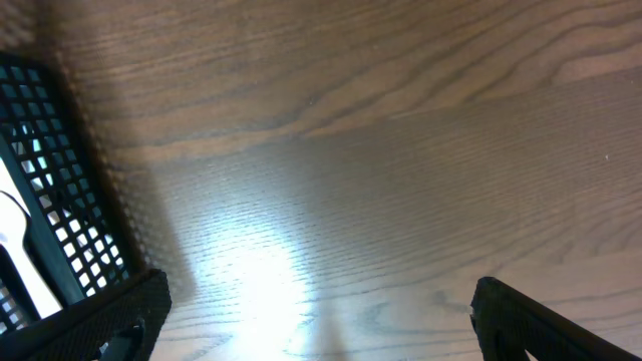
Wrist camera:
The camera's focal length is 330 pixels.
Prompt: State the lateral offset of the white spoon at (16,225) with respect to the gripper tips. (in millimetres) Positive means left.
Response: 263

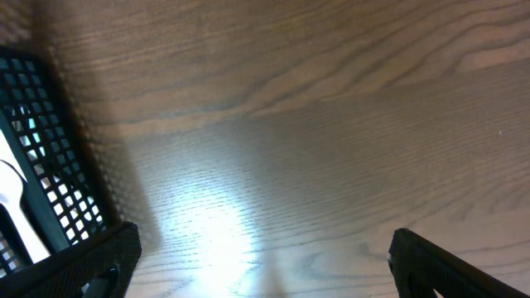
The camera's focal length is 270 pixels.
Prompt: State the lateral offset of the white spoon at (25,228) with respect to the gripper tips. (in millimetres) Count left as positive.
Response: 261

